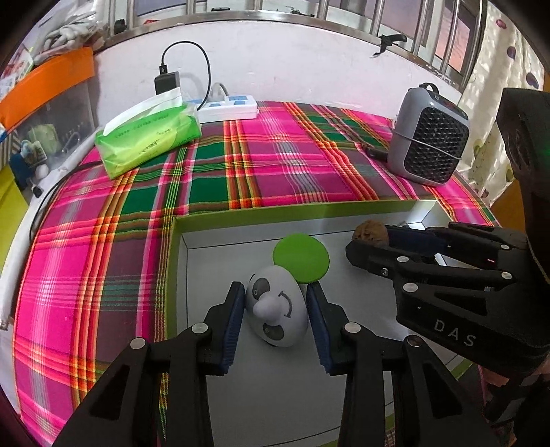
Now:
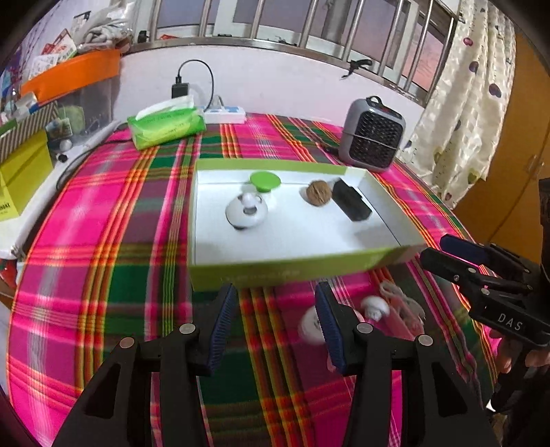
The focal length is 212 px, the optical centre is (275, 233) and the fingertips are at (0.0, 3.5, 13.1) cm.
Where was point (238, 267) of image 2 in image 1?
out of view
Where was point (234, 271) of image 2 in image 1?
out of view
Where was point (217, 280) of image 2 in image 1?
out of view
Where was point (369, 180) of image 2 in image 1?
[436, 212]
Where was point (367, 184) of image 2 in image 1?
[432, 217]
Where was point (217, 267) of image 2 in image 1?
out of view
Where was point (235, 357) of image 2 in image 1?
out of view
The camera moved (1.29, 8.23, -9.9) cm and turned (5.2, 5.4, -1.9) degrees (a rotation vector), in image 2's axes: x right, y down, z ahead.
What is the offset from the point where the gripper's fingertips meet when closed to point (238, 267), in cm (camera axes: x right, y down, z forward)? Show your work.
Match in image 1: out of view, so can't triangulate
Estimated depth ≈ 13.7 cm
Right of the camera = (x - centre x) × depth / focal length = (238 - 275) × 13.7 / 212 = -2.4 cm
Down from the camera = (y - centre y) × depth / focal length = (267 - 233) × 13.7 / 212 = 2.2 cm
Offset = (right, down, depth) - fingertips = (-2.4, 2.2, 13.7) - (0.0, 3.5, 13.1) = (-2.4, -1.3, 0.6) cm
Between the fingers? maybe
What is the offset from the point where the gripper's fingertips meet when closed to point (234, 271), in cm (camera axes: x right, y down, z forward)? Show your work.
Match in image 1: out of view, so can't triangulate
Estimated depth ≈ 14.0 cm
Right of the camera = (x - centre x) × depth / focal length = (234 - 275) × 14.0 / 212 = -2.7 cm
Down from the camera = (y - centre y) × depth / focal length = (271 - 233) × 14.0 / 212 = 2.5 cm
Offset = (right, down, depth) - fingertips = (-2.7, 2.5, 14.0) - (0.0, 3.5, 13.1) = (-2.7, -1.0, 0.9) cm
Between the fingers? maybe
